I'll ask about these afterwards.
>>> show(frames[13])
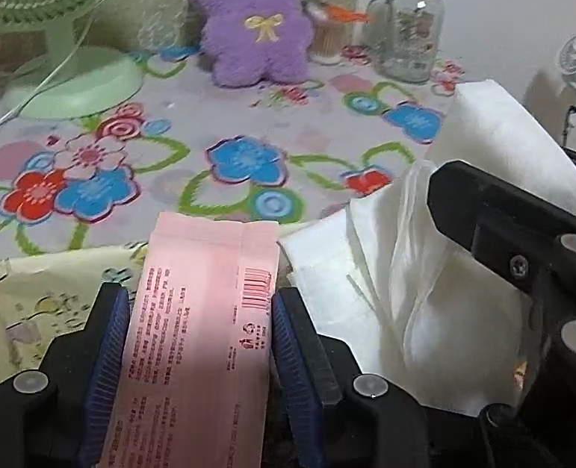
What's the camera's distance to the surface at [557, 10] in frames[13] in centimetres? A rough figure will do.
74 centimeters

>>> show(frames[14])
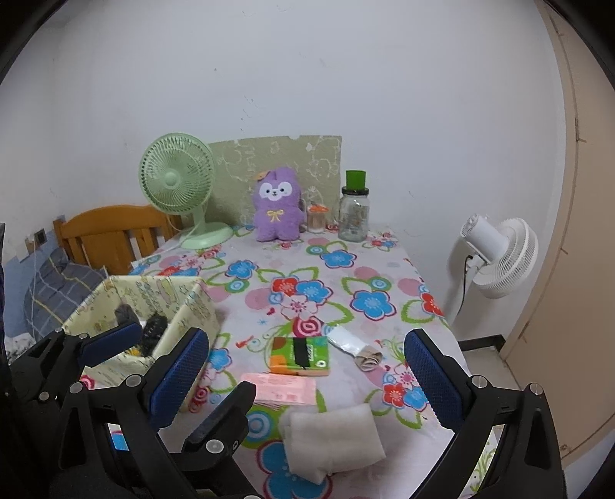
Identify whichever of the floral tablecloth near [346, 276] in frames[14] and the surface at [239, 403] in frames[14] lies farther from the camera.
The floral tablecloth near [346, 276] in frames[14]

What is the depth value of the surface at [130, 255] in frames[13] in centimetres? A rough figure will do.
19 centimeters

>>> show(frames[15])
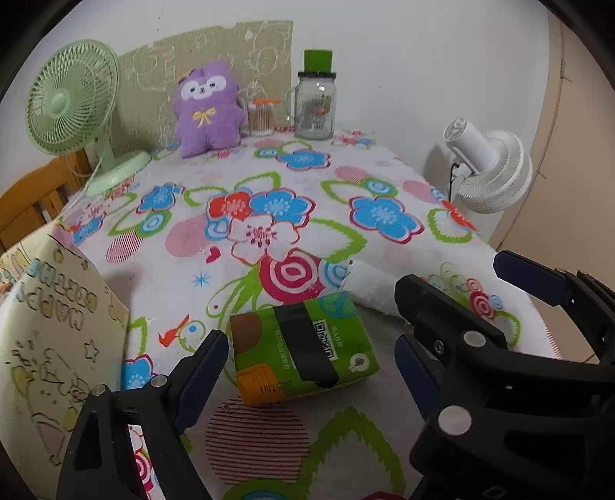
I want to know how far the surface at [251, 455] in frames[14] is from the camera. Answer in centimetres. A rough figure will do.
18 centimeters

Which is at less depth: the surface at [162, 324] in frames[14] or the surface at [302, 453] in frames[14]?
The surface at [302, 453] in frames[14]

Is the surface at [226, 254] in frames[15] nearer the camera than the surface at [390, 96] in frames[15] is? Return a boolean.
True

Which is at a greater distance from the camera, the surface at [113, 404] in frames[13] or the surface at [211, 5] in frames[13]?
The surface at [211, 5] in frames[13]

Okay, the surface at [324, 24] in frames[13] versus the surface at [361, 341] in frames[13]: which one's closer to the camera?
The surface at [361, 341] in frames[13]

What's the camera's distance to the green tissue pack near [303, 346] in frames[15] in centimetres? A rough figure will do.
12 centimeters

